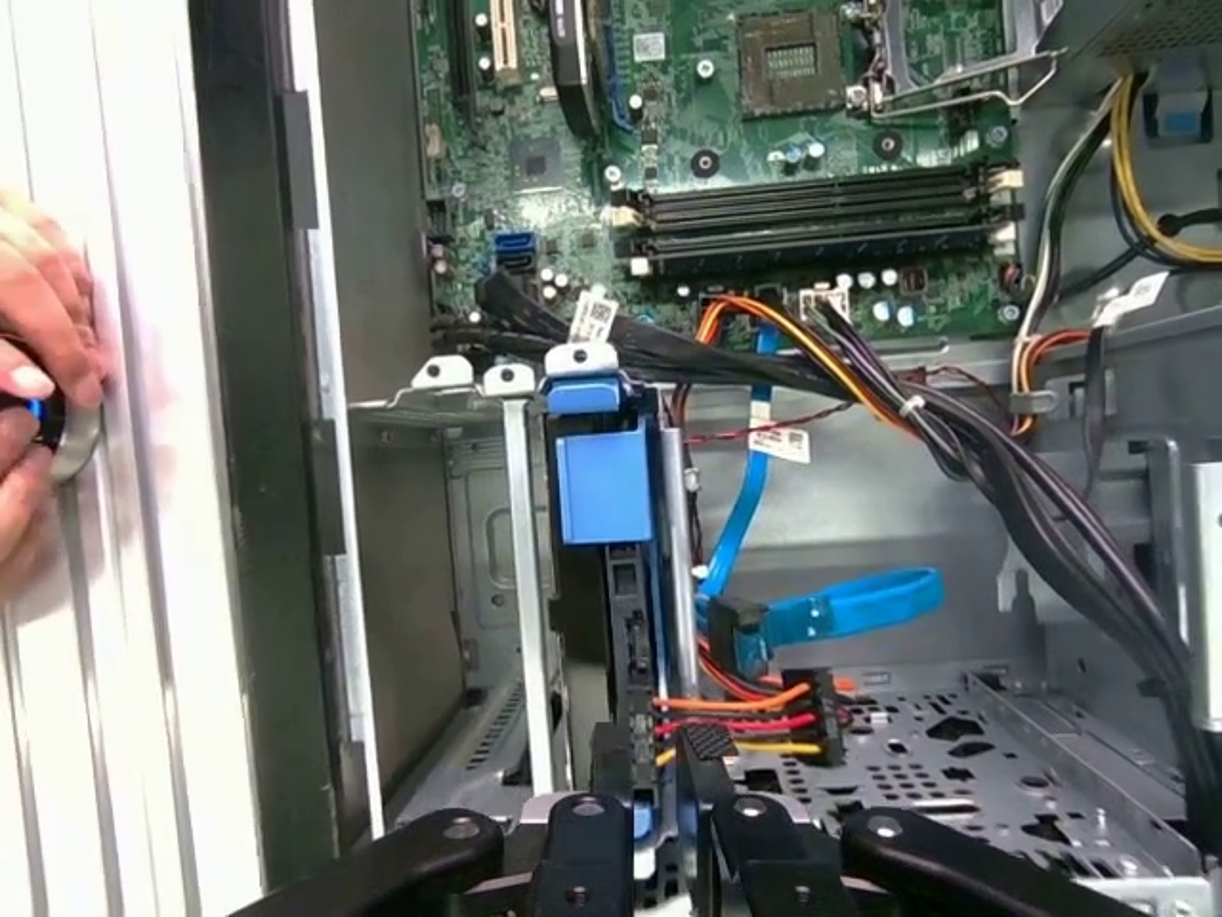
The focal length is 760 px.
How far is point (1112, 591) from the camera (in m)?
0.21
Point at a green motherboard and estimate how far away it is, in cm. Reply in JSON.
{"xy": [722, 132], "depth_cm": 31.6}
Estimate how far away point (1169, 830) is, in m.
0.19
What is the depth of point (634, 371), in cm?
26.3
